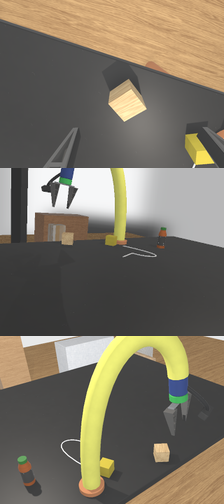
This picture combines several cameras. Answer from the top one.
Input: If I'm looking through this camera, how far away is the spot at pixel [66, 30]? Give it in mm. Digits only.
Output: 943
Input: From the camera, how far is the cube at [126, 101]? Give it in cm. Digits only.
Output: 21.1
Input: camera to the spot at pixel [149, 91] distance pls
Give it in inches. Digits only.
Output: 10.2
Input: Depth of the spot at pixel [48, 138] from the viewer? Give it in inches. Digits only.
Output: 13.0
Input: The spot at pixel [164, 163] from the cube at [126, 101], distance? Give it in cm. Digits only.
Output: 27.9
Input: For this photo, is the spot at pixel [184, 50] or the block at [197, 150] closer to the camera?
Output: block at [197, 150]
